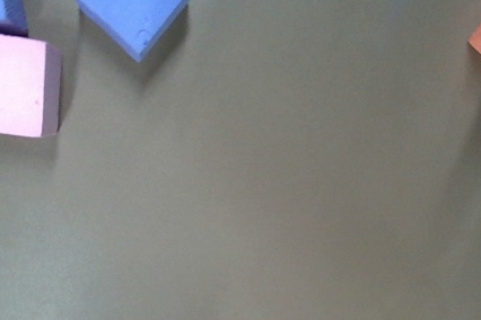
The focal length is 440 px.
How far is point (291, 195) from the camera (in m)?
0.401
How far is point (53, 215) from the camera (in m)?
0.375
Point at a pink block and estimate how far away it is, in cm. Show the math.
Position in the image: (2, 74)
Endpoints: (0, 133), (6, 35)
Apparent size = sqrt((6 - 0)^2 + (133 - 35)^2) = 98 px
True size ≈ 6.3 cm
Depth = focal length * true size / apparent size = 440 * 6.3 / 98 = 28.3 cm
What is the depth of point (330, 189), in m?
0.405
